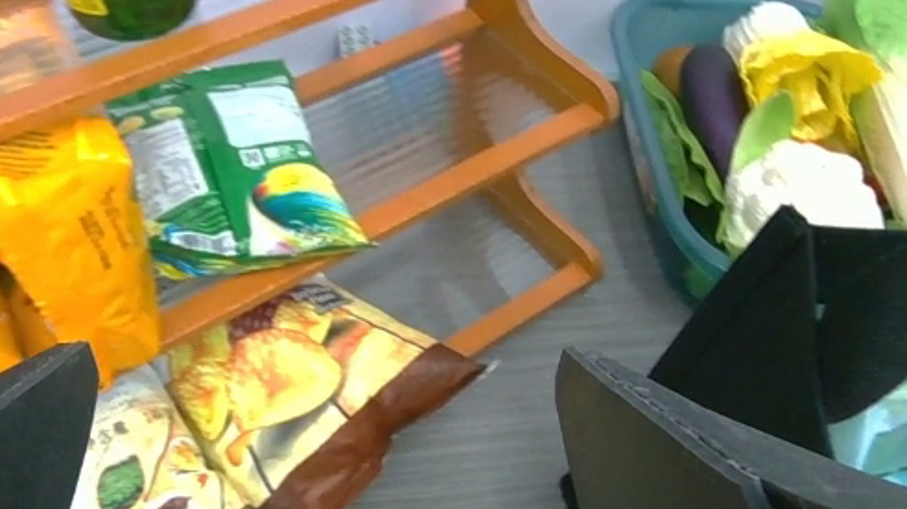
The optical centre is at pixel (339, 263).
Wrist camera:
Along the camera axes (x right, y up, z backward), how far is the green packet from the camera in each direction? Give signed values in centimetres.
Answer: -5.2, 3.1, -44.0
What are the components, in centimetres, of the vector that starts at the fingertips and ends at the brown crisp pack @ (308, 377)? Use camera axes x right, y up, z backward.
Answer: -1.5, -5.0, -33.4
